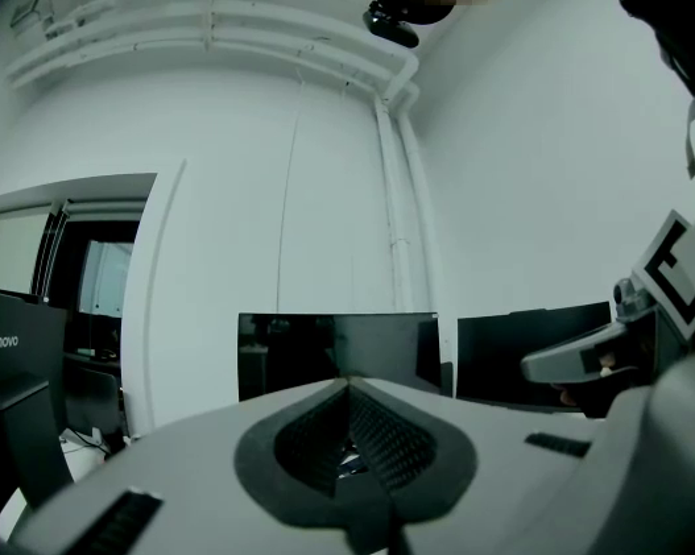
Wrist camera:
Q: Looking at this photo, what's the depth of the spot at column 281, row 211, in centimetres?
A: Roughly 79.2 centimetres.
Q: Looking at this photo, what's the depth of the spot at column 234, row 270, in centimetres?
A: Roughly 66.7 centimetres.
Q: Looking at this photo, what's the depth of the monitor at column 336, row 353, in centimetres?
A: Roughly 51.3 centimetres.
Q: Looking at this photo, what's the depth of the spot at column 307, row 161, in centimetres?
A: Roughly 90.1 centimetres.
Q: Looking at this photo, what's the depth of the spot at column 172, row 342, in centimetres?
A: Roughly 52.5 centimetres.
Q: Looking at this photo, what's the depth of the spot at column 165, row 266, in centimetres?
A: Roughly 56.8 centimetres.
